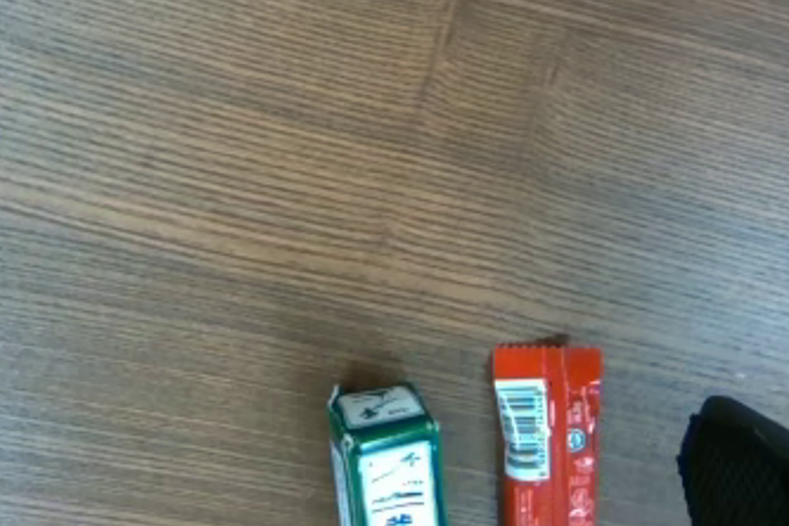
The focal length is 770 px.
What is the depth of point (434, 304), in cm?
24.8
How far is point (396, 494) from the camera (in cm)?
22.4
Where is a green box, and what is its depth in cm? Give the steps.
Location: (387, 439)
Endpoints: (338, 497), (442, 487)
Size in pixels = √((442 - 338)² + (497 - 487)²) = 104 px
Physical size ≈ 3.1 cm
Distance from the camera = focal length × physical size / size in pixels = 770 × 3.1 / 104 = 23.0 cm
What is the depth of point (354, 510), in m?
0.22
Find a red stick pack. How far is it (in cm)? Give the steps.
Location: (546, 373)
Endpoints: (505, 470), (595, 470)
Size in pixels = 595 - 505 = 90 px
Physical size ≈ 3.0 cm
Distance from the camera = focal length × physical size / size in pixels = 770 × 3.0 / 90 = 25.7 cm
